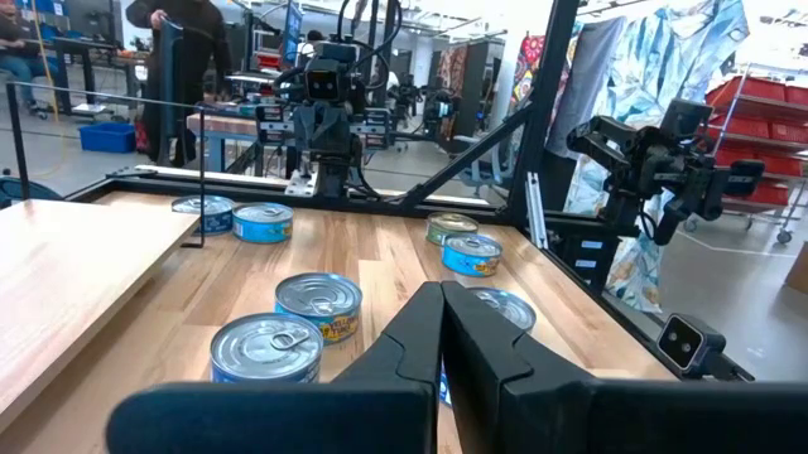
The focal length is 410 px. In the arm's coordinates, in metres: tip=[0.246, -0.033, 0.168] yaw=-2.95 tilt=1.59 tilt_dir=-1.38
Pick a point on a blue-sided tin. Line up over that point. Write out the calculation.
Blue-sided tin: pixel (268, 344)
Spot straight below the gripper: below the image
Error right in the image ≈ -0.102 m
Error up in the image ≈ 0.178 m
Image right, in the arm's axes = (cos(yaw), sin(yaw)) = (cos(-2.95), sin(-2.95)) = (-0.982, -0.190)
Image up, in the arm's axes = (-sin(yaw), cos(yaw)) = (0.190, -0.982)
Move = error right × image right + error up × image up = -0.102 × (-0.982, -0.190) + 0.178 × (0.190, -0.982) = (0.134, -0.155) m
Target = tip + move = (0.246, -0.033) + (0.134, -0.155) = (0.380, -0.188) m
Distance to move = √(0.134² + (-0.155)²) = 0.205 m
Lined up before moving (within 0.02 m)? 0.205 ≥ 0.02, so no
